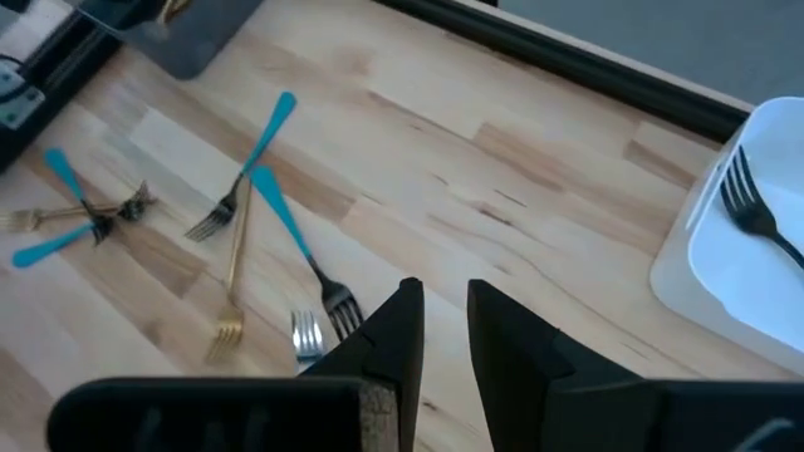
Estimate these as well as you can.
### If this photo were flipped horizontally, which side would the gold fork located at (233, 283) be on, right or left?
right

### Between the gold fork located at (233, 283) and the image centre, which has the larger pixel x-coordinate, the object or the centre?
the centre

